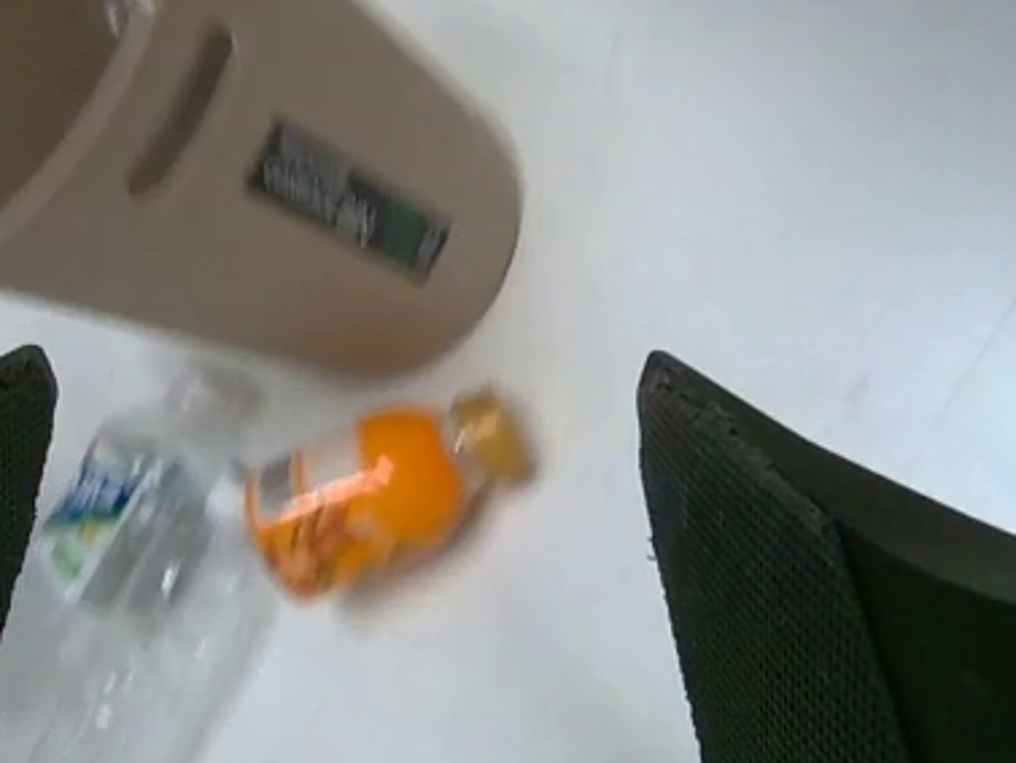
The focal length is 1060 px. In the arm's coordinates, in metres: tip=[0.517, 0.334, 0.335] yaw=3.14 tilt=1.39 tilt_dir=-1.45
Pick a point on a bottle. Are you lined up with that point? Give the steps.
Bottle: pixel (378, 492)
Spot straight below the gripper: (852, 617)
Error right in the picture ≈ -0.166 m
Error up in the picture ≈ 0.056 m
Picture right, in the arm's axes = (cos(yaw), sin(yaw)) = (cos(3.14), sin(3.14)) = (-1.000, 0.002)
Picture up, in the arm's axes = (-sin(yaw), cos(yaw)) = (-0.002, -1.000)
Move = error right × picture right + error up × picture up = -0.166 × (-1.000, 0.002) + 0.056 × (-0.002, -1.000) = (0.166, -0.056) m
Goal = tip + move = (0.517, 0.334) + (0.166, -0.056) = (0.683, 0.278) m
Distance to move = √(0.166² + (-0.056)²) = 0.175 m
Lined up (within 0.02 m)? 0.175 ≥ 0.02, so no
